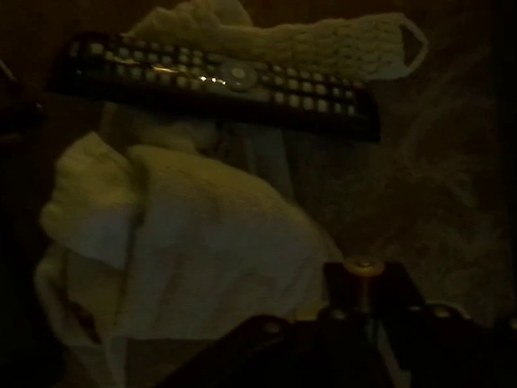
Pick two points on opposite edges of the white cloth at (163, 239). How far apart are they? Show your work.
Actual size ≈ 16.9 cm
Opposite edges: (42, 302), (269, 185)
Apparent size = sqrt((269 - 42)^2 + (302 - 185)^2) = 255 px
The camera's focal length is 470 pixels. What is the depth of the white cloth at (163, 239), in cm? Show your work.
Distance from the camera = focal length * actual size / apparent size = 470 * 16.9 / 255 = 31.1 cm
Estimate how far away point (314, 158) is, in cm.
35.1
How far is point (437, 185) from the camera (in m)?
0.364
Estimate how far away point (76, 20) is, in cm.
31.9
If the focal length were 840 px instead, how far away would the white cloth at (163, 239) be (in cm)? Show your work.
Distance from the camera = focal length * actual size / apparent size = 840 * 16.9 / 255 = 55.7 cm
